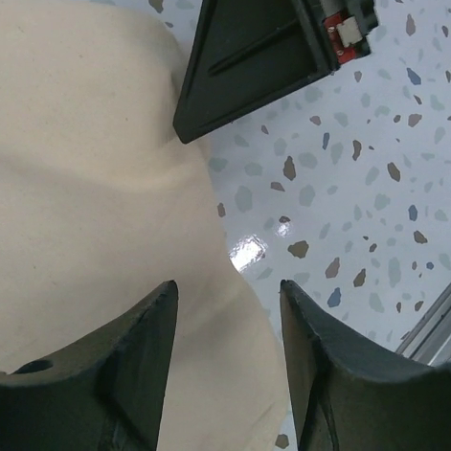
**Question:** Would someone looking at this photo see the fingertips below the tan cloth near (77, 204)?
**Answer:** Yes.

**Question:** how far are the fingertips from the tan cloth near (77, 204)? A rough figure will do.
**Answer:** Distance from the claw tips to the tan cloth is estimated at 13 centimeters.

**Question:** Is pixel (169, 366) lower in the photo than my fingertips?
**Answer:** Yes.

